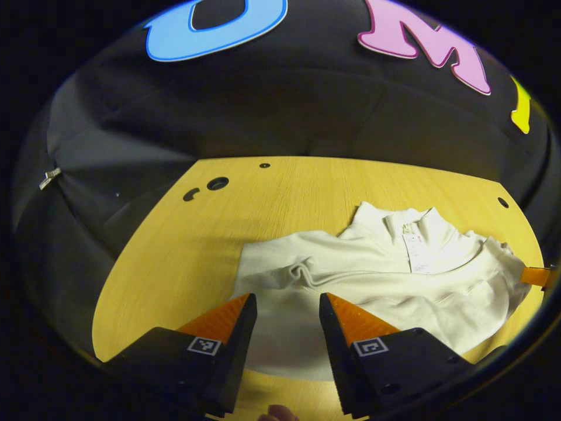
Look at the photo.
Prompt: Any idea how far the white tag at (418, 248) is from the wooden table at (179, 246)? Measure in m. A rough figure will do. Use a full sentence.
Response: A string stretched from the white tag at (418, 248) to the wooden table at (179, 246) would measure 0.39 m.

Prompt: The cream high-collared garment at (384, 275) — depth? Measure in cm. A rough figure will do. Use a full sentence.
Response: The cream high-collared garment at (384, 275) lies at roughly 20 cm from the camera.

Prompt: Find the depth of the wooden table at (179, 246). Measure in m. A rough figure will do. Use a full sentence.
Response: The wooden table at (179, 246) has a depth from the camera of 0.29 m.

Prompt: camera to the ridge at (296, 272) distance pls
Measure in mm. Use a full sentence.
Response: Looking through the camera, the ridge at (296, 272) is about 208 mm away.

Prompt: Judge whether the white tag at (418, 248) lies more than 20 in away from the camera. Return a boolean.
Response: False

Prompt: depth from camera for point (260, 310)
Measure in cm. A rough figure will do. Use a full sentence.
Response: The camera is separated from point (260, 310) by 19 cm.

